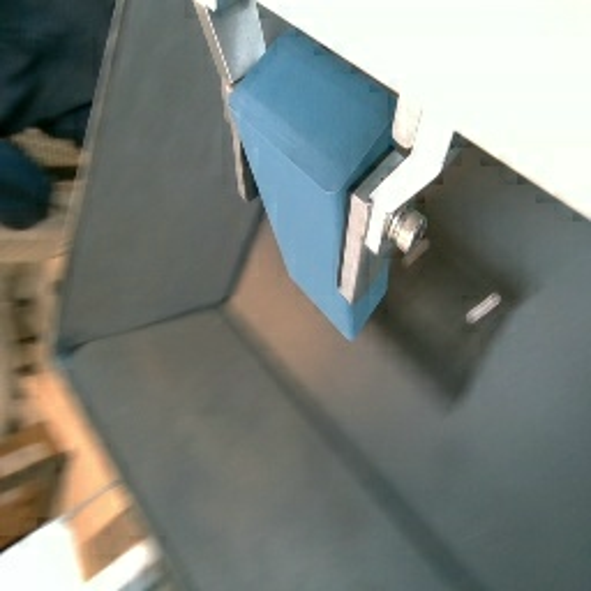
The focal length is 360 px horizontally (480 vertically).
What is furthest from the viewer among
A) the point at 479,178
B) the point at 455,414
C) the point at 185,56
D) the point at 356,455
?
the point at 356,455

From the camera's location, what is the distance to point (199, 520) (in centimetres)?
40.9

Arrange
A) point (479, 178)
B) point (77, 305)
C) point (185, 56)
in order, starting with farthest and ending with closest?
point (77, 305) → point (185, 56) → point (479, 178)

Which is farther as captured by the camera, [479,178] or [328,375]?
[328,375]

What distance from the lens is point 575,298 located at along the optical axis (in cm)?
31.6

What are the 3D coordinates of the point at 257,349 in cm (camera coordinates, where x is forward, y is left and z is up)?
(49.3, 4.3, -5.6)

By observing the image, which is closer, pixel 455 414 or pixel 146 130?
pixel 455 414

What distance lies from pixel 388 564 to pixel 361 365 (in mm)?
161

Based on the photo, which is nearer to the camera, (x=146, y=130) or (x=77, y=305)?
(x=146, y=130)

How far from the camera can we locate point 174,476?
1.409 ft

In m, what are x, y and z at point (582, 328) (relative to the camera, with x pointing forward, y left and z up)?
(0.315, -0.260, -0.022)

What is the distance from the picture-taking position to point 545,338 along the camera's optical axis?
1.080 ft

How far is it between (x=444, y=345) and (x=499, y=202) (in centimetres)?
11.7

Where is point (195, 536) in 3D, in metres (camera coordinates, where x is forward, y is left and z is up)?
(0.402, 0.105, -0.204)

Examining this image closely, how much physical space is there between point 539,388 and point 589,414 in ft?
0.129

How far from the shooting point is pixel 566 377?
0.323 meters

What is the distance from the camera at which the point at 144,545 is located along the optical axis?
1.475 feet

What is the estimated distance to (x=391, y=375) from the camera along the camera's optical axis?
1.333 feet

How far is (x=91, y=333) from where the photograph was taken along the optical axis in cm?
51.3

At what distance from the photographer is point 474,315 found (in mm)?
350

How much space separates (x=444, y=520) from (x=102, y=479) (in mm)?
1061

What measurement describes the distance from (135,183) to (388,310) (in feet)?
1.071

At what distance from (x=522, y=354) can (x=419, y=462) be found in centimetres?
13.7
